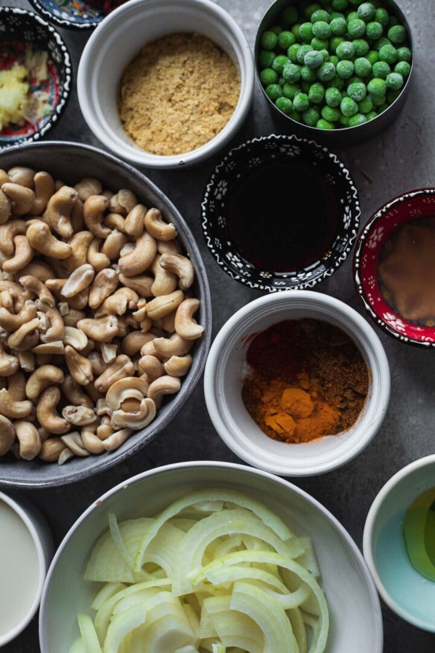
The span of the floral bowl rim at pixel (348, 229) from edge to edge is 7.8 centimeters.
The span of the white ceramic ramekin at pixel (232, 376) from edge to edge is 8.8 centimeters.
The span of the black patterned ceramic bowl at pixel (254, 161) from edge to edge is 7.9 centimeters.
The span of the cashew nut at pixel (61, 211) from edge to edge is 1.2 centimeters.
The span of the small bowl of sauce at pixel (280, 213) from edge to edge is 7.9 centimeters.
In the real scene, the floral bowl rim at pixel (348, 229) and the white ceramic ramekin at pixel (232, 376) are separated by 9.2 centimeters, point to point.
